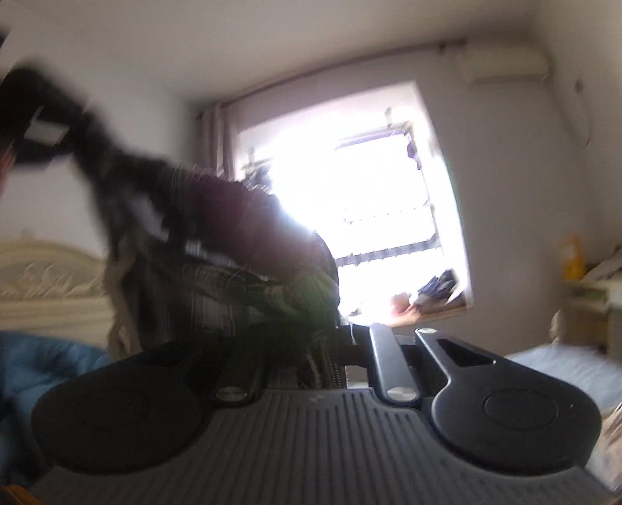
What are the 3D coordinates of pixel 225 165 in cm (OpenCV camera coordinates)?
(-73.5, -76.5, 217.8)

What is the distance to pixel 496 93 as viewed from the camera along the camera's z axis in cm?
159.3

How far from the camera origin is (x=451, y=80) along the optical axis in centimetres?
169.2

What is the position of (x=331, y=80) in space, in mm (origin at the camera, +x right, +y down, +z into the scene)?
(111, -1392, 1943)

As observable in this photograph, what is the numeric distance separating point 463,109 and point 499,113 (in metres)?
0.292

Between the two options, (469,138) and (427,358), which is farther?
(469,138)

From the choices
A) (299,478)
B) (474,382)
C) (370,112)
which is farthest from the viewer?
(370,112)

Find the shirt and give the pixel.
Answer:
(233,241)

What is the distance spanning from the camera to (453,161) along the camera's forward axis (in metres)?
1.714

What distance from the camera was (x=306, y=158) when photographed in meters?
2.426

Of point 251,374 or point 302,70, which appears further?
point 302,70

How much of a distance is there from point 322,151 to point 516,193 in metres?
1.618

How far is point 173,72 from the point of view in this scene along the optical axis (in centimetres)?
155.9

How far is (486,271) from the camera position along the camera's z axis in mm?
1645

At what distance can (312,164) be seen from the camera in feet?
7.965

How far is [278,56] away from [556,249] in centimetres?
235.7

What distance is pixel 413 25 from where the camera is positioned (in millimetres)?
1423

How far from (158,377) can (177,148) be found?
2361mm
